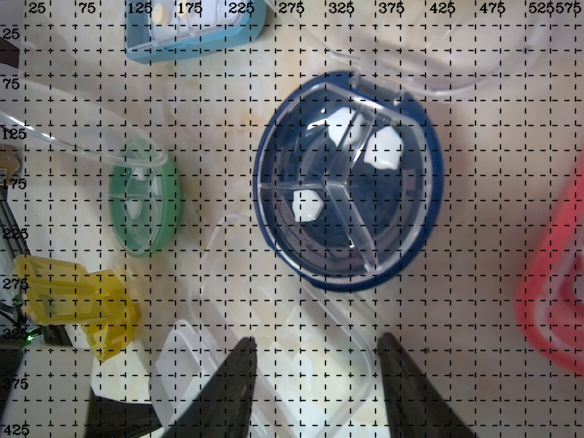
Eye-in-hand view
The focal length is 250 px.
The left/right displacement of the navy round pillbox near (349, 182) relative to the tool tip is 1.1 cm to the right.
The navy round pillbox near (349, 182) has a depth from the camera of 9.6 cm.
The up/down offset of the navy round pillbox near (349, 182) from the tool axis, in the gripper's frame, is 5.5 cm up.
